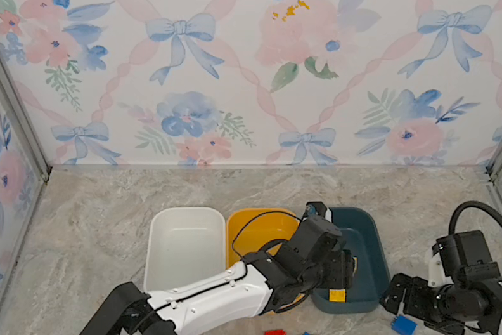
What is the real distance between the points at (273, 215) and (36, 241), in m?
0.622
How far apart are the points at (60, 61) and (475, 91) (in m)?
0.936
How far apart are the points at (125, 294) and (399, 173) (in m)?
0.917
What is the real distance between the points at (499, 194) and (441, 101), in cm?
32.0
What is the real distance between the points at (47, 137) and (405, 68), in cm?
87.2
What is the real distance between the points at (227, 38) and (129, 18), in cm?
20.2
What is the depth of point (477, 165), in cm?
126.7
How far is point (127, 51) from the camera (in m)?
1.016
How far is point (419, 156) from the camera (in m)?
1.252
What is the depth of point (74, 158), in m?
1.244
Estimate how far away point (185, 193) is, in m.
1.186
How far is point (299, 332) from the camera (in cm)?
94.2
